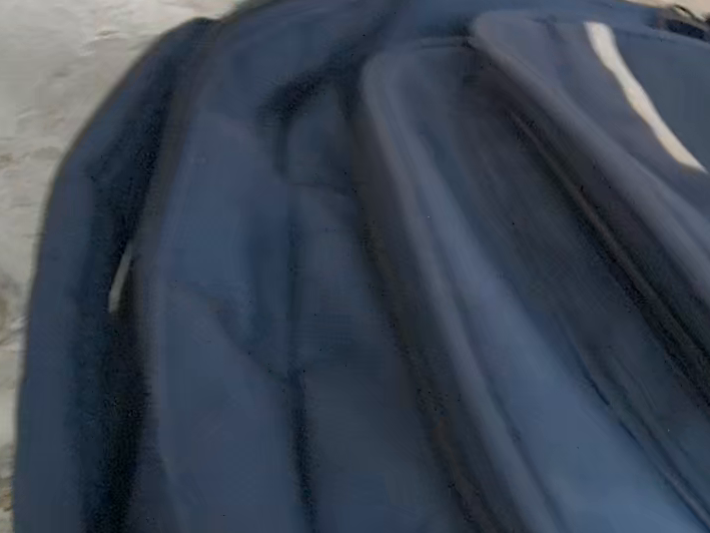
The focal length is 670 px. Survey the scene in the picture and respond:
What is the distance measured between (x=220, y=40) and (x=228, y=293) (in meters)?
0.069

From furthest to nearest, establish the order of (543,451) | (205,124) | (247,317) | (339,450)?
(205,124)
(247,317)
(339,450)
(543,451)

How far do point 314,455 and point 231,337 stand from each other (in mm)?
29

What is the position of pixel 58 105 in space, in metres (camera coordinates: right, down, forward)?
(-0.100, -0.052, 0.295)

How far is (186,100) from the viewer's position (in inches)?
7.01

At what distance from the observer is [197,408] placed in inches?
5.34

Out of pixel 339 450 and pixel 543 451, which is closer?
pixel 543 451

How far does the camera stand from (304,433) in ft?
0.441

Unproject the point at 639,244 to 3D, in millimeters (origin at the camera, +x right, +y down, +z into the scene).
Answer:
(49, -4, 111)

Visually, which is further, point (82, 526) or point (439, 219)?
point (82, 526)

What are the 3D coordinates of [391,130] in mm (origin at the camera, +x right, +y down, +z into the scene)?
(9, -27, 156)

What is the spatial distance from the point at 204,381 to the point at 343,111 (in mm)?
81

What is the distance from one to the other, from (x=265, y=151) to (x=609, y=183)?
3.43 inches

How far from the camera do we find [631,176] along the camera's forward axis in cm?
11.6

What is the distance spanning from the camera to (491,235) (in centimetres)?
13.1

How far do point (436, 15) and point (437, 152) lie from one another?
0.101 metres

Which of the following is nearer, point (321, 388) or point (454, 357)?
point (454, 357)

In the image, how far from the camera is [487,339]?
110 millimetres

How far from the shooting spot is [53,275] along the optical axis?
18.2 cm

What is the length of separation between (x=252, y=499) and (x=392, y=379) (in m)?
0.031

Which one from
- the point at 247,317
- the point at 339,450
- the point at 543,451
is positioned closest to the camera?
the point at 543,451

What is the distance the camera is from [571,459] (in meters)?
0.094

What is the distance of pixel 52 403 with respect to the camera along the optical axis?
0.556ft
